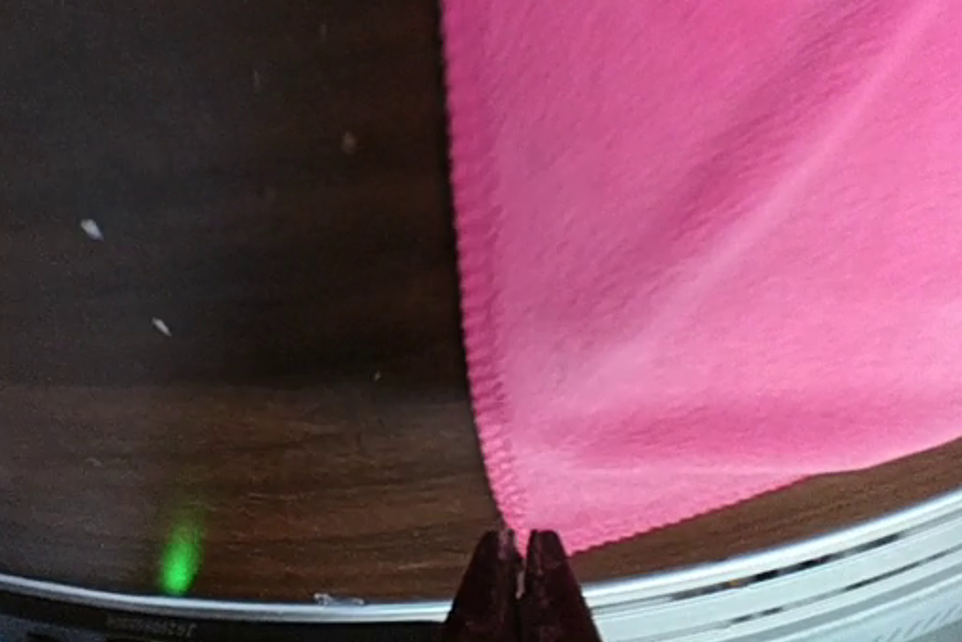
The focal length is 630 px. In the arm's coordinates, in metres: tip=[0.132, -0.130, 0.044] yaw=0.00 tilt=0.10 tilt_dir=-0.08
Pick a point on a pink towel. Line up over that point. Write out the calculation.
Pink towel: at (774, 2)
Where the gripper would land: (503, 436)
Gap right in the picture ≈ 0.042 m
Gap up in the picture ≈ 0.083 m
Picture right, in the arm's axes = (cos(yaw), sin(yaw)) = (cos(0.00), sin(0.00)) = (1.000, 0.000)
Picture up, in the arm's axes = (-sin(yaw), cos(yaw)) = (0.000, 1.000)
Move = gap right * picture right + gap up * picture up = 0.042 * (1.000, 0.000) + 0.083 * (0.000, 1.000) = (0.042, 0.083) m
New position = tip + move = (0.132, -0.130) + (0.042, 0.083) = (0.174, -0.047) m
Length of the move = sqrt(0.042^2 + 0.083^2) = 0.093 m
Lined up already (within 0.02 m)? 0.093 >= 0.02, so no
